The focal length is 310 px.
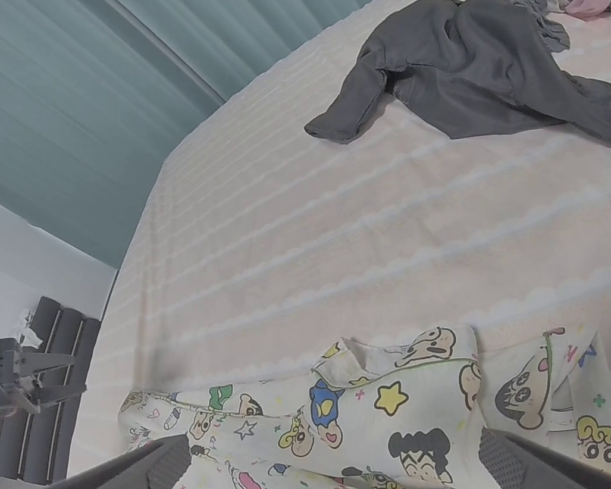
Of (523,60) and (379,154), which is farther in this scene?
(379,154)

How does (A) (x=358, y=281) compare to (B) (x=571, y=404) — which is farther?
(A) (x=358, y=281)

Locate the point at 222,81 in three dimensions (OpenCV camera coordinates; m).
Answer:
(-0.407, -0.797, 1.410)

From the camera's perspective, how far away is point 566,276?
196 millimetres

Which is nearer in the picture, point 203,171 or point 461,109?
point 461,109

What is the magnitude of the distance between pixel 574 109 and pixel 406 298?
9.78 inches

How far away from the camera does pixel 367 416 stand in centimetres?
19.3

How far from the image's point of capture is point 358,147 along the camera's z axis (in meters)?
0.47

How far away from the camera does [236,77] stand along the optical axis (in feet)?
4.60

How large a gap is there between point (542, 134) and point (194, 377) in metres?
0.55

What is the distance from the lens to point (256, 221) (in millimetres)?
532

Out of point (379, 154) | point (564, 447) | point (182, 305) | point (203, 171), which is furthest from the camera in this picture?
point (203, 171)

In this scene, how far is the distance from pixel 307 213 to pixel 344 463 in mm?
331

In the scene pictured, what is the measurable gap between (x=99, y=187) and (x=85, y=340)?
106.5 cm

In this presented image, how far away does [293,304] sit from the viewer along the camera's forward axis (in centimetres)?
37.1

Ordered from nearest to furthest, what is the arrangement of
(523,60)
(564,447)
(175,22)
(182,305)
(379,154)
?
1. (564,447)
2. (523,60)
3. (379,154)
4. (182,305)
5. (175,22)

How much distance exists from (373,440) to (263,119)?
0.81 metres

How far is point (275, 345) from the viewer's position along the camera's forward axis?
0.35m

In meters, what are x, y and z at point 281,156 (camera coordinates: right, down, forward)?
(-0.048, -0.177, 0.613)

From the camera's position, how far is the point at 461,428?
0.15 metres

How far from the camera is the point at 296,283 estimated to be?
0.39 meters

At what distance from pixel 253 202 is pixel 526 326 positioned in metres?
0.49

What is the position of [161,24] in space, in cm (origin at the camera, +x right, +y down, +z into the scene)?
(-64.6, -99.5, 117.1)
